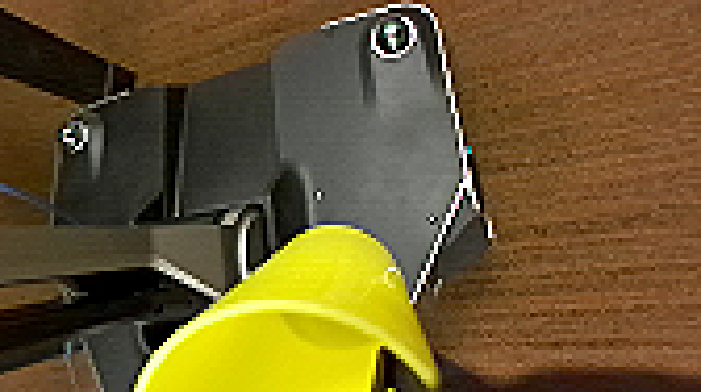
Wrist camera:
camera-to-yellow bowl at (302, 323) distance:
158 millimeters
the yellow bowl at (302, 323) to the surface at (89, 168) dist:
608 millimeters
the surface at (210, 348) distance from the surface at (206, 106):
561 millimeters
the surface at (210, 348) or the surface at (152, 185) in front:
the surface at (210, 348)
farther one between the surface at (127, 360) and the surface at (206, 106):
the surface at (206, 106)
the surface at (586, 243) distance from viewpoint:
590 millimeters
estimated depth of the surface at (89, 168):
607 millimeters
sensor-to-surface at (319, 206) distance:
461 millimeters
